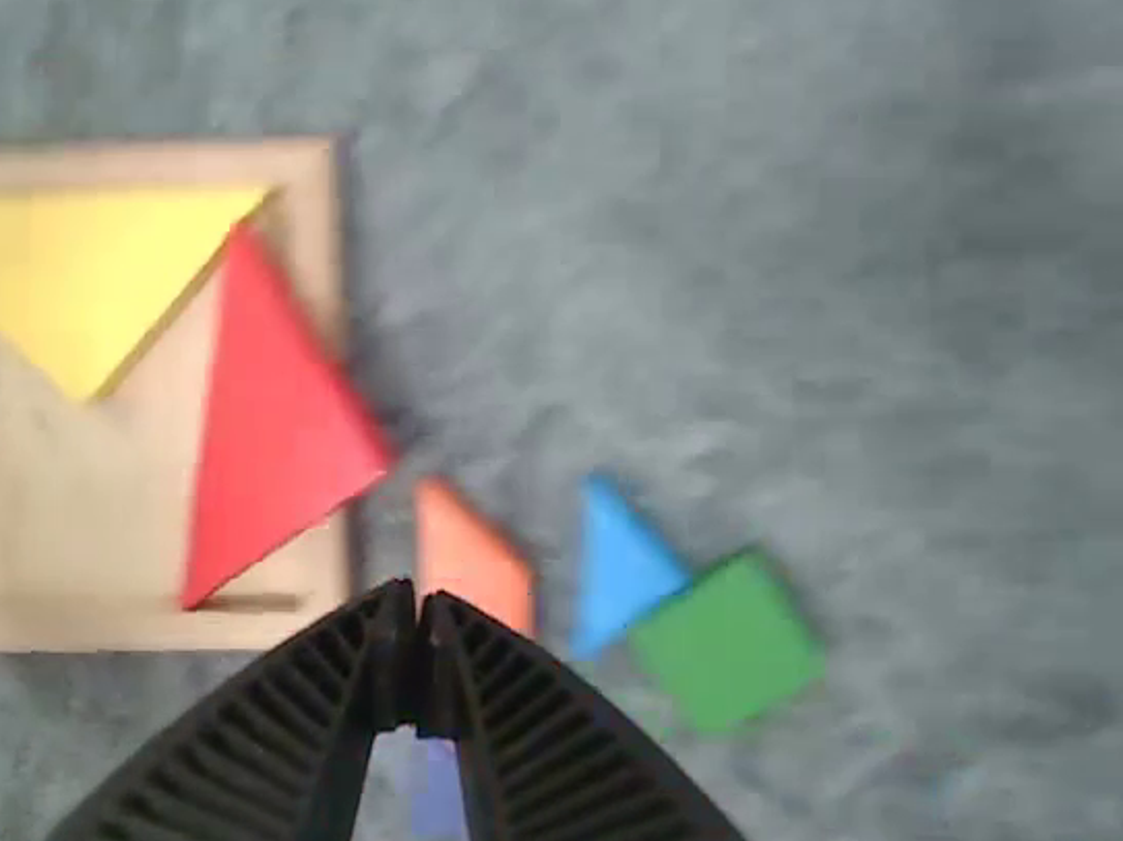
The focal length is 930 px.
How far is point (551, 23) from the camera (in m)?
0.21
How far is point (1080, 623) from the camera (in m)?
0.23
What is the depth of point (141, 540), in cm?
23.5
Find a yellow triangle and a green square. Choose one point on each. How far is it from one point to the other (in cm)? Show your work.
Yellow triangle: pixel (71, 267), depth ≈ 21.8 cm
Green square: pixel (724, 637), depth ≈ 22.4 cm
Offset across the image ≈ 17.7 cm
Depth offset = 22.4 − 21.8 = 0.6 cm
Distance = √(offset across the image² + depth offset²) = √(17.7² + 0.6²) = 17.7 cm
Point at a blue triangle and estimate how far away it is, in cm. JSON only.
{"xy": [625, 567], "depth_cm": 22.4}
